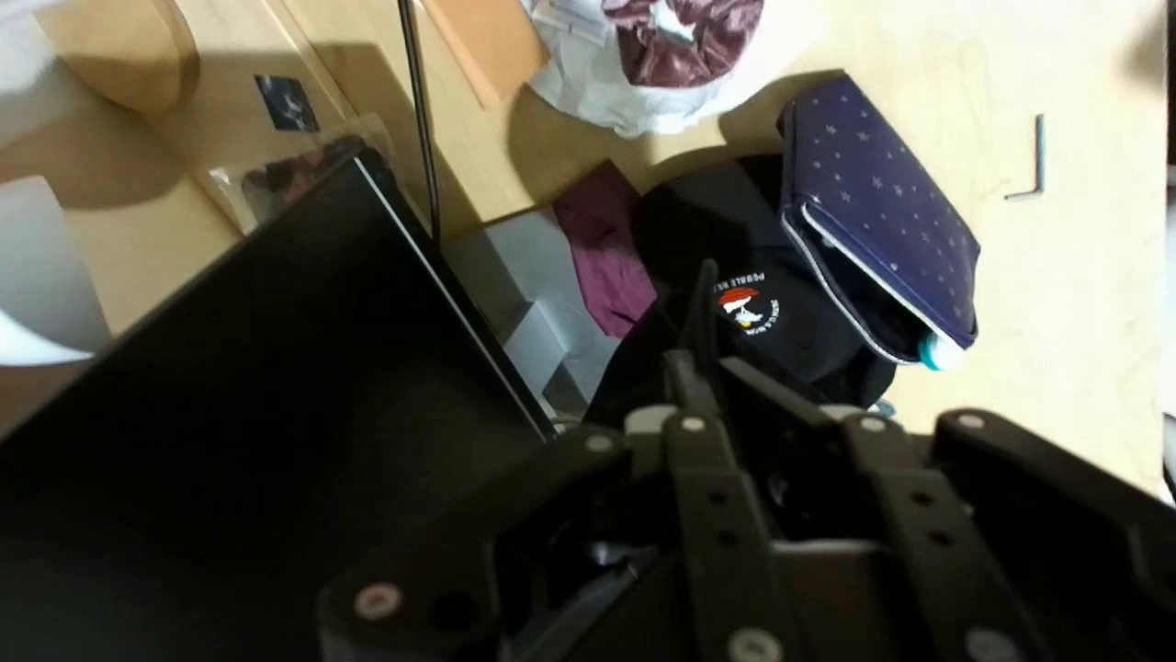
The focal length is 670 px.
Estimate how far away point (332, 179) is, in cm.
36.8
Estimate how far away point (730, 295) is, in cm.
51.9
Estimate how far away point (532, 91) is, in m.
0.533
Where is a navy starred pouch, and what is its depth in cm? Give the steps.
Location: (873, 201)
Edges: (786, 106), (963, 350)
Size in pixels = sqrt((963 - 786)^2 + (350 - 106)^2) = 301 px
Physical size: about 19.0 cm
Depth = focal length * physical size / size in pixels = 670 * 19.0 / 301 = 42.3 cm
